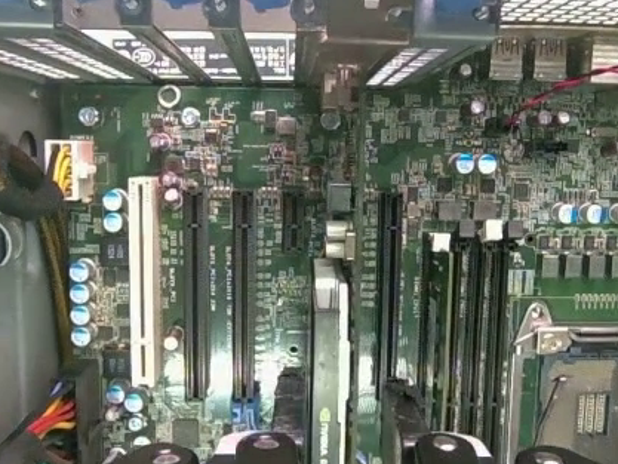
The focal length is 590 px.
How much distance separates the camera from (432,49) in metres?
0.152

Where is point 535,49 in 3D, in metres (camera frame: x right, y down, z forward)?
(0.089, -0.072, 0.226)

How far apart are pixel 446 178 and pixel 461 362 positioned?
81 millimetres

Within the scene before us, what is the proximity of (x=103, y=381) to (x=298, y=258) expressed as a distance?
9.8 centimetres

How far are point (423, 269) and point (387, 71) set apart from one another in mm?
92

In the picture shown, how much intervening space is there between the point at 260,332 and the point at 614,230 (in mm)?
161

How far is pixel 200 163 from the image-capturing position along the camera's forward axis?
24.5cm

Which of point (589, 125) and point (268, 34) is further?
point (589, 125)

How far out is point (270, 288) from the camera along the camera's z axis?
25.1 centimetres

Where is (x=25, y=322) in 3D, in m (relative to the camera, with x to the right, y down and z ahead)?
(-0.109, 0.035, 0.226)

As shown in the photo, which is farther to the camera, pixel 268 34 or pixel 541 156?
pixel 541 156

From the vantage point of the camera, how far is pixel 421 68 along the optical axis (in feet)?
0.623

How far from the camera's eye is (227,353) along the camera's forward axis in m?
0.254

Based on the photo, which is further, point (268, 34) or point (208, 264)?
point (208, 264)

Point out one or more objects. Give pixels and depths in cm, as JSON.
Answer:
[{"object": "motherboard", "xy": [437, 183], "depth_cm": 24.8}]

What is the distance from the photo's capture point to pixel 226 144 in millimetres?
244

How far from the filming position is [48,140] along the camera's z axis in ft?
0.789

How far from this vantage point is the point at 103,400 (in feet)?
0.821
